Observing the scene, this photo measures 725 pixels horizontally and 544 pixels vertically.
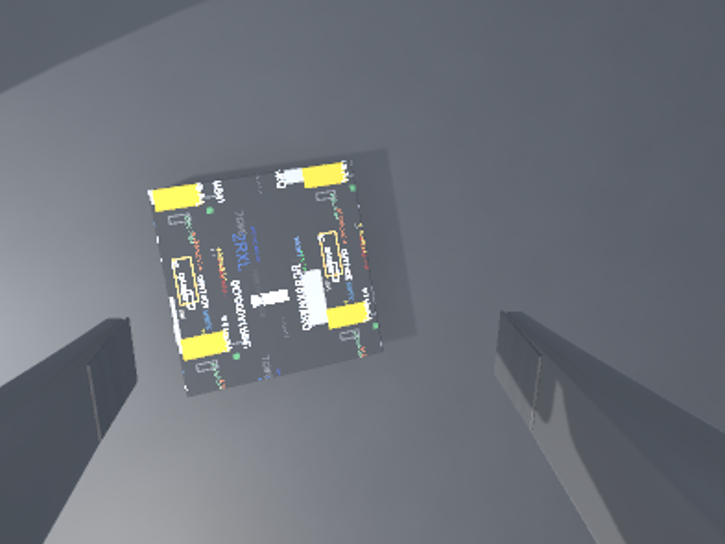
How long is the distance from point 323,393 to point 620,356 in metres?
0.272

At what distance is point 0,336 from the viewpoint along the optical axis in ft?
1.101

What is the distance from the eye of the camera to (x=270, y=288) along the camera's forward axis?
0.357 meters

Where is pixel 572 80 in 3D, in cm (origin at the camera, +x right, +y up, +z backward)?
(18.1, 16.6, -44.4)

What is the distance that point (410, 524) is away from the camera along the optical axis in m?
0.428

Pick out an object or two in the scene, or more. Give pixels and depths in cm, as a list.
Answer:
- box [266, 275]: 35.5 cm

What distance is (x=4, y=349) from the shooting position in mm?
337

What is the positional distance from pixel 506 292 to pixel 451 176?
109 mm

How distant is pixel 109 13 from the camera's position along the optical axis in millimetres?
341

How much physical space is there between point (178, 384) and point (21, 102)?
8.87 inches

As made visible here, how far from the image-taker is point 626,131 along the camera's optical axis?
462mm

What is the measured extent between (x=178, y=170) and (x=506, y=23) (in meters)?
0.295

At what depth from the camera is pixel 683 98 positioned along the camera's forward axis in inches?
18.76

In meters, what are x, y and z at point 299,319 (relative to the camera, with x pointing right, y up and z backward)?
(-0.046, -0.034, -0.364)

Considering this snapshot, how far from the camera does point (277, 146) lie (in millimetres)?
379
